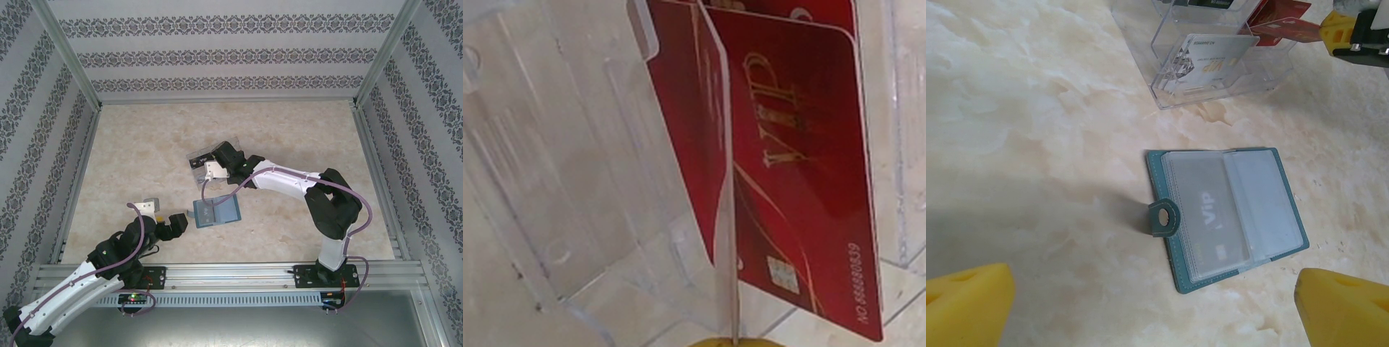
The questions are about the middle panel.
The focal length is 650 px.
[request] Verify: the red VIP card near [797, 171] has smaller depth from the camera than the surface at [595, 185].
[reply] yes
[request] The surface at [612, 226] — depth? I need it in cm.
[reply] 19.2 centimeters or so.
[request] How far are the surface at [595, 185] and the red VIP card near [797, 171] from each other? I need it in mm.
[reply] About 69 millimeters.
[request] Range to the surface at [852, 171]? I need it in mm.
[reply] Estimated at 123 millimeters.
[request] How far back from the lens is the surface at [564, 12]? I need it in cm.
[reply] Close to 15.4 centimeters.
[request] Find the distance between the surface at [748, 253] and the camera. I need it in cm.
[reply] Depth: 16.1 centimeters.
